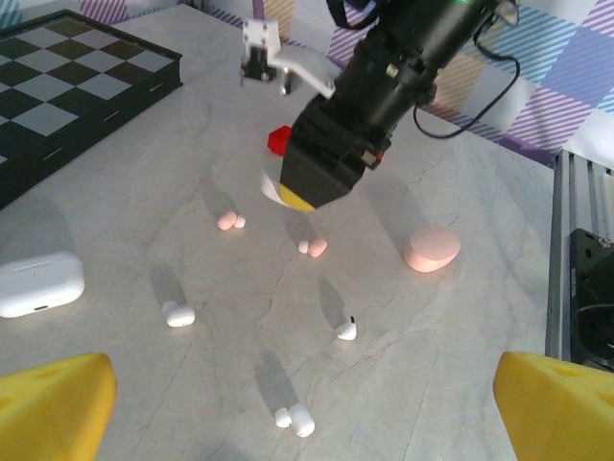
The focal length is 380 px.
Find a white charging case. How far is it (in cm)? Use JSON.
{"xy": [36, 283], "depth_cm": 27.0}
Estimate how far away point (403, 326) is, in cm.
33.3
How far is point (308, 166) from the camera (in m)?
0.279
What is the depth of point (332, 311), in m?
0.328
